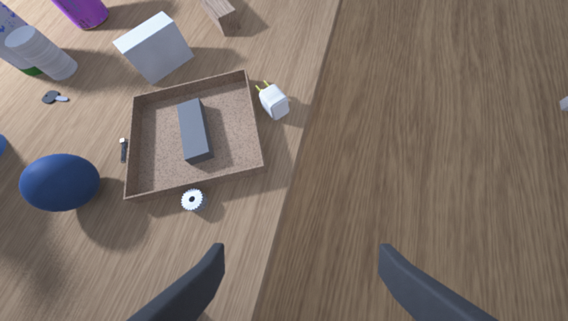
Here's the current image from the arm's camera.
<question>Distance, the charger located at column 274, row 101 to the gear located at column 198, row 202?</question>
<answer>5.7 in</answer>
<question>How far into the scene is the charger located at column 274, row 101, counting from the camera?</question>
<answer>10.9 in</answer>
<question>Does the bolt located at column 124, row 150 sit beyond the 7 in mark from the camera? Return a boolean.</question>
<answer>true</answer>
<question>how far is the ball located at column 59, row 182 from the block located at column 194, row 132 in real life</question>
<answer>5.6 in</answer>
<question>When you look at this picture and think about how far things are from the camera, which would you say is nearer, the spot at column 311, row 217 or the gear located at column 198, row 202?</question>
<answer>the gear located at column 198, row 202</answer>
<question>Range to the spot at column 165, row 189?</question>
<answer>10.1 in</answer>
